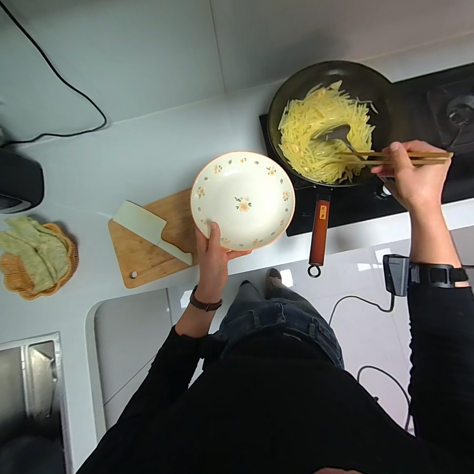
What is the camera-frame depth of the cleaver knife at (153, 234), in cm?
67.6
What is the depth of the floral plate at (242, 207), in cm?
42.8
